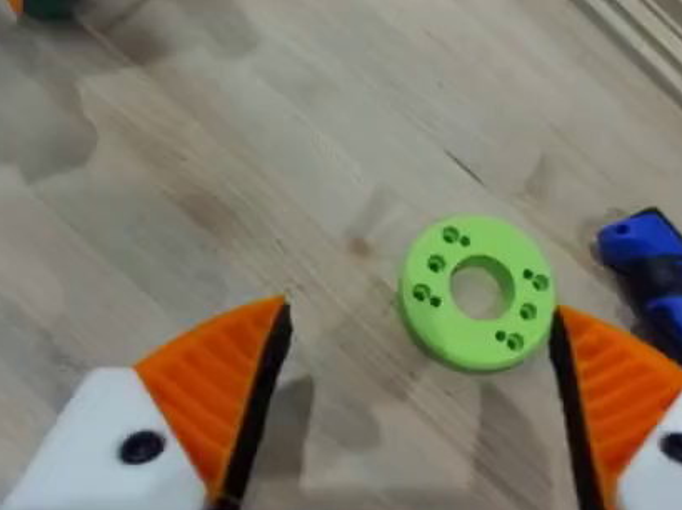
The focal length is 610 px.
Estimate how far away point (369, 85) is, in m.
0.380
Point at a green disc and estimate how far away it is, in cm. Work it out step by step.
Position in the image: (481, 345)
Opposite edges: (399, 294), (554, 294)
Size in the image = 554 − 399 = 155 px
True size ≈ 8.7 cm
Depth = focal length × true size / size in the image = 610 × 8.7 / 155 = 34.2 cm
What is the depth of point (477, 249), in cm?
34.0
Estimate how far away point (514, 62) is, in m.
0.405
